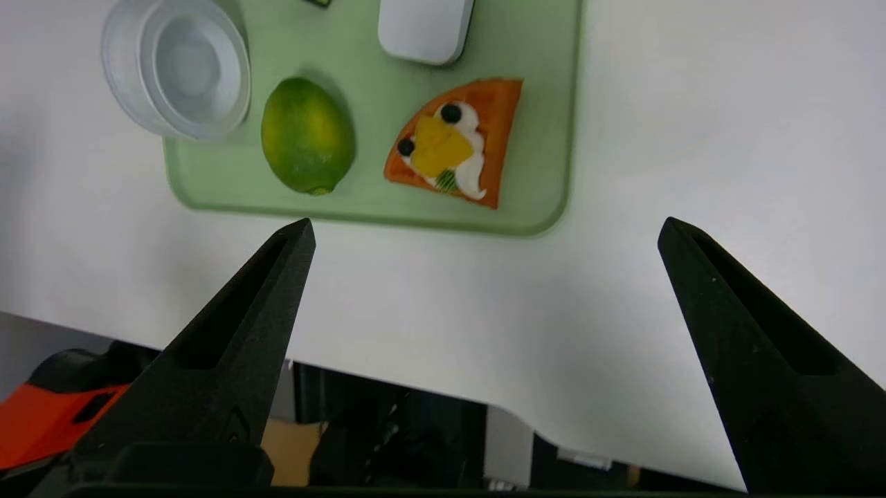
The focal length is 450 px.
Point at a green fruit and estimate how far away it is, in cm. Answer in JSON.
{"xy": [309, 147], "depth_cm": 31.7}
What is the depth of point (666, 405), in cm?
31.6
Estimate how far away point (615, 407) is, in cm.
33.0
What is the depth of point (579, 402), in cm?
33.9
